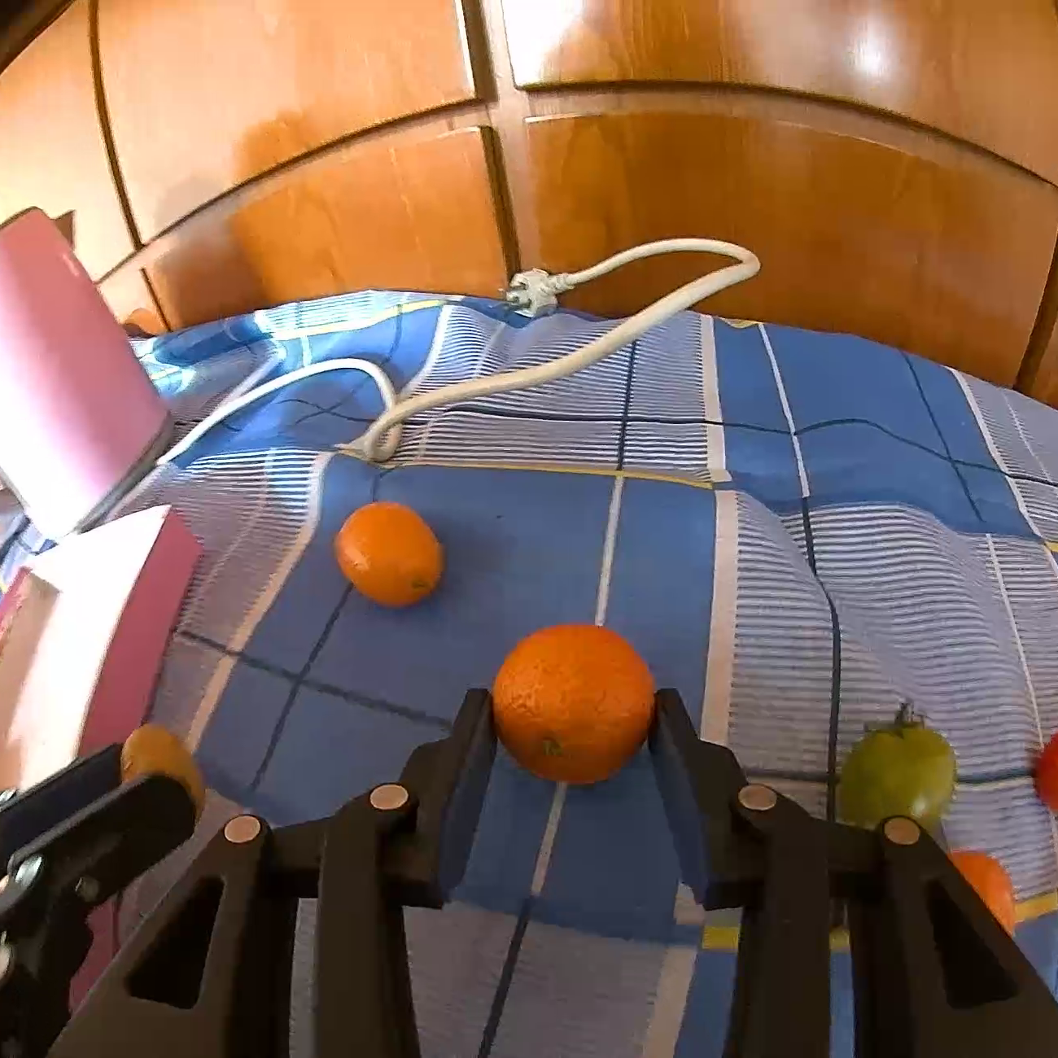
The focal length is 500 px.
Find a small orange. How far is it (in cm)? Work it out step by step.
Position in the image: (570, 692)
Edge pixels: (493, 704), (653, 704)
Apparent size = 653 − 493 = 160 px
Physical size ≈ 3.6 cm
Distance = focal length × physical size ÷ apparent size = 500 × 3.6 ÷ 160 = 11.2 cm
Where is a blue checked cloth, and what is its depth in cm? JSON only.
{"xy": [824, 531], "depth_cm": 17.1}
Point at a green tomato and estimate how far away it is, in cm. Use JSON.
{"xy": [900, 769], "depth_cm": 9.6}
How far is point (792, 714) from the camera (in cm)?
13.3
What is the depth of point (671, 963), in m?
0.094
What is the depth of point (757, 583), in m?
0.158
